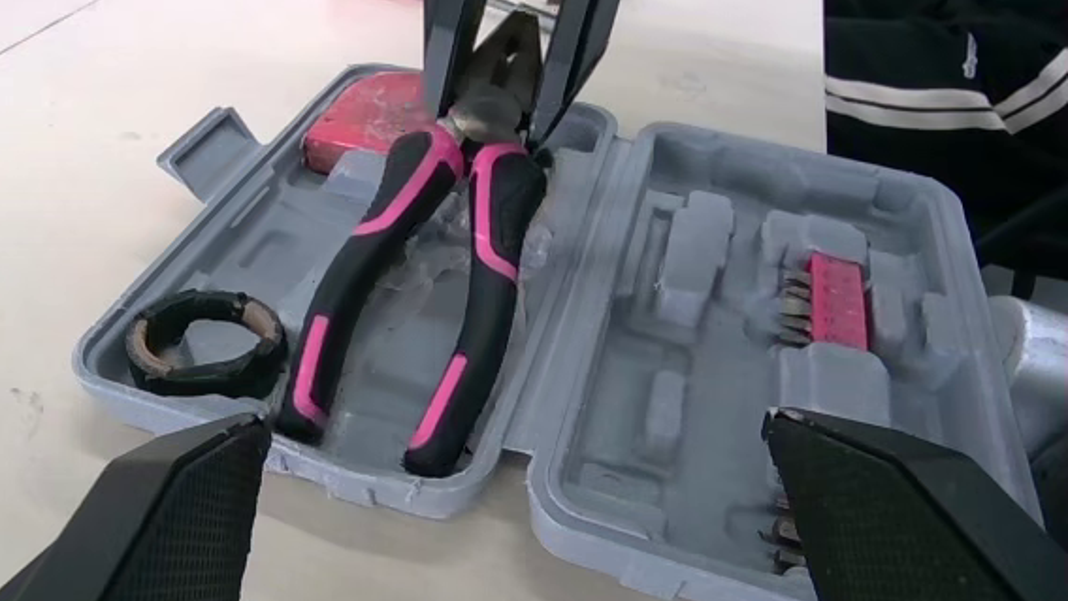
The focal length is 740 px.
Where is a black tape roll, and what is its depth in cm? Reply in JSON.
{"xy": [249, 373], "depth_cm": 20.4}
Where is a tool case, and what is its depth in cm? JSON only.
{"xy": [647, 368], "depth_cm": 22.1}
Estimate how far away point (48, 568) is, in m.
0.062
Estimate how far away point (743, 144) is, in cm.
28.7
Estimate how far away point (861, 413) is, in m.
0.200
